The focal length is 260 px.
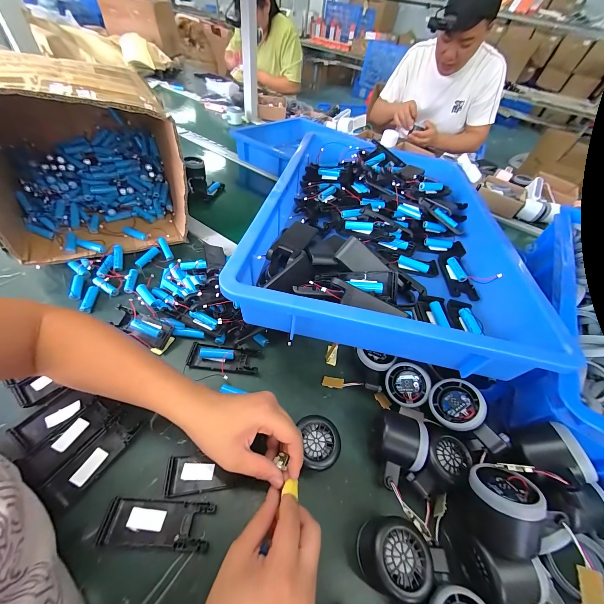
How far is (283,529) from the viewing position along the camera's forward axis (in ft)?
0.685

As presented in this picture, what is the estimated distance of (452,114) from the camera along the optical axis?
1.163 m

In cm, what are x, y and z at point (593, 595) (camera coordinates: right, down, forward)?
(23.9, 24.1, 21.0)

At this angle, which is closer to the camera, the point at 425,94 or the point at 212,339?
the point at 212,339

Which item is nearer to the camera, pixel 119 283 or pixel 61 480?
pixel 61 480

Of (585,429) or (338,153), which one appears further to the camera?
(338,153)

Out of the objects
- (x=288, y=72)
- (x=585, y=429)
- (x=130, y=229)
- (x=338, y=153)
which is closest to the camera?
(x=585, y=429)

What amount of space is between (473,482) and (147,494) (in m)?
0.340

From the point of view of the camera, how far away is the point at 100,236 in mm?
506

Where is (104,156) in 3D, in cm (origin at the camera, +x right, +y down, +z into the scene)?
(-44.2, -32.6, 57.2)

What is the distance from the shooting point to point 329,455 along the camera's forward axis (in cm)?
27.7

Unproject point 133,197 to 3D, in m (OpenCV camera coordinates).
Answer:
(-0.377, -0.233, 0.573)

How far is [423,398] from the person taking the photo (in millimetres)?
329

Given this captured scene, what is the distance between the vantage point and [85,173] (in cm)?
56.0

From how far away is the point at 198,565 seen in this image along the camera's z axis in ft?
0.811

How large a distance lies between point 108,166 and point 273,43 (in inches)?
57.68

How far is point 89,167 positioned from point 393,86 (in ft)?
4.441

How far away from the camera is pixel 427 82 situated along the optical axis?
3.807 ft

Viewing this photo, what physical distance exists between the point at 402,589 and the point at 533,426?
22.6cm

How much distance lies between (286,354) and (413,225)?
33.9 cm

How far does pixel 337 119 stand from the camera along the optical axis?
1.007 m

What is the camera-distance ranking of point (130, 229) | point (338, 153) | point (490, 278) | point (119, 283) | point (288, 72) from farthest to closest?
point (288, 72) → point (338, 153) → point (130, 229) → point (119, 283) → point (490, 278)

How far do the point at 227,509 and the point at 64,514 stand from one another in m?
0.161
